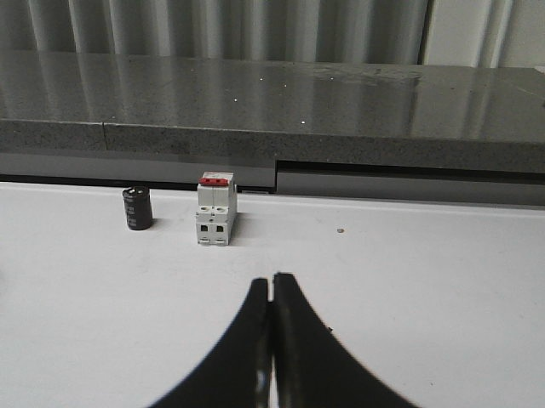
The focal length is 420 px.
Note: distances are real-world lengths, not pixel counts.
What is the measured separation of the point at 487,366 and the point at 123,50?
107.1cm

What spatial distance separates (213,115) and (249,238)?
8.20 inches

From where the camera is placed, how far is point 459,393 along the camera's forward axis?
0.307 meters

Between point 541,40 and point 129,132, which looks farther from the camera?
point 541,40

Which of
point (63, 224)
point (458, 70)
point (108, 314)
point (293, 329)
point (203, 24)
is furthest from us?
point (203, 24)

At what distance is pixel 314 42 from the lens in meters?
1.047

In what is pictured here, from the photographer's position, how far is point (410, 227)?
520 mm

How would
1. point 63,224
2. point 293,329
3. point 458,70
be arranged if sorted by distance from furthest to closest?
point 458,70 → point 63,224 → point 293,329

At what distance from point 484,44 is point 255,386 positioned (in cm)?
114.1

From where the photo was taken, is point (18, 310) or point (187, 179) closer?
point (18, 310)

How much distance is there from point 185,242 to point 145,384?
19.0 centimetres

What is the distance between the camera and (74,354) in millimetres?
332

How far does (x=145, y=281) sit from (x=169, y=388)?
0.433 feet

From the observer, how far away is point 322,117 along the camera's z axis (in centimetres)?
60.1

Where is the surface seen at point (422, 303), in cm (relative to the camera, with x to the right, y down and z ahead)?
(14.3, 10.3, 39.4)

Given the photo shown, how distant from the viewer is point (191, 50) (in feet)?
3.640

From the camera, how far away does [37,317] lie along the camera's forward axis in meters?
0.368

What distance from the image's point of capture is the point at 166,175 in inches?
23.58

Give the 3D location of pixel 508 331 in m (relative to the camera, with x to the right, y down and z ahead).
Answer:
(0.206, 0.119, 0.365)

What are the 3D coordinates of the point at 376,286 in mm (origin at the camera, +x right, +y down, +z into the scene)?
(106, 91, 416)

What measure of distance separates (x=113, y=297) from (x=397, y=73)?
30.67 inches

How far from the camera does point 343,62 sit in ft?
3.521

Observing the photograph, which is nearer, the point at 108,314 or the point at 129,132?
the point at 108,314
